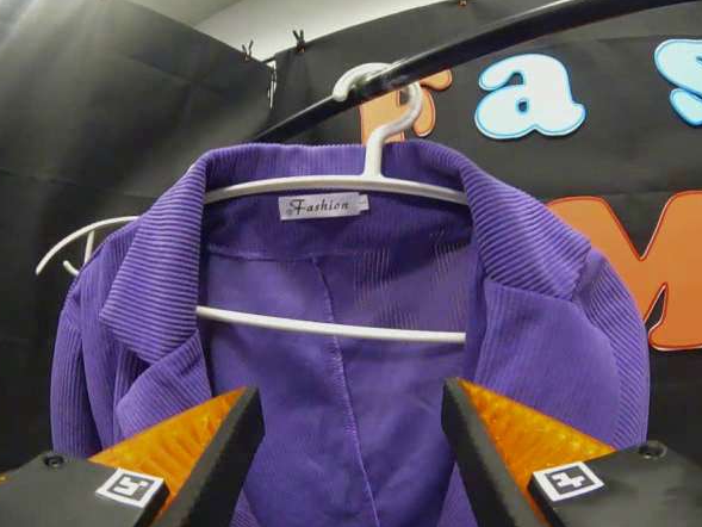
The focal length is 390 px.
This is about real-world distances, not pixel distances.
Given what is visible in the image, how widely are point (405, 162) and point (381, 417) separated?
0.203 metres

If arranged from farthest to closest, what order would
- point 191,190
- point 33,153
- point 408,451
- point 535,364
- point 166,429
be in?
point 33,153 > point 408,451 > point 191,190 > point 535,364 > point 166,429

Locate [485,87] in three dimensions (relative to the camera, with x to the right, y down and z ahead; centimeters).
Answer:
(32.9, -47.1, 79.2)

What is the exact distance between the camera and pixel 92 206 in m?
0.796

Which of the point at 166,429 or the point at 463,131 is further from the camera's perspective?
the point at 463,131

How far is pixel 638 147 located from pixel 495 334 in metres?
0.678

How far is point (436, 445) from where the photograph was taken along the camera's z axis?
0.785 feet

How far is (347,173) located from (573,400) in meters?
0.212

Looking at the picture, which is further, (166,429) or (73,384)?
(73,384)

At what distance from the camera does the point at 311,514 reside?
0.239 m

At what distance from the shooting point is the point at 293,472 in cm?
24.7

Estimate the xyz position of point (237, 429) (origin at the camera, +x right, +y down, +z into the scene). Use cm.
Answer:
(-3.8, 6.6, 11.8)

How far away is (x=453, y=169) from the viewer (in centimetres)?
22.7

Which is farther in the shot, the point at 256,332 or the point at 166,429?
the point at 256,332

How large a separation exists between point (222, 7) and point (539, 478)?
10.520ft

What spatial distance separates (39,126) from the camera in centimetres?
68.0

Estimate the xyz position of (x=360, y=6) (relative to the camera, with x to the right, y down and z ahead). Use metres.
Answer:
(0.055, -1.491, 1.564)

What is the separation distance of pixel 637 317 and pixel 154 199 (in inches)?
40.45

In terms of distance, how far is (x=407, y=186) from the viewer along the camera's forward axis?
9.32 inches

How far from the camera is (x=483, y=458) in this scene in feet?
0.308

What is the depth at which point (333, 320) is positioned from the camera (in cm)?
26.8

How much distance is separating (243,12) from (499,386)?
3.008 meters

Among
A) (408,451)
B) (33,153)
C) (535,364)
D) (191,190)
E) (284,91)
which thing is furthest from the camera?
(284,91)
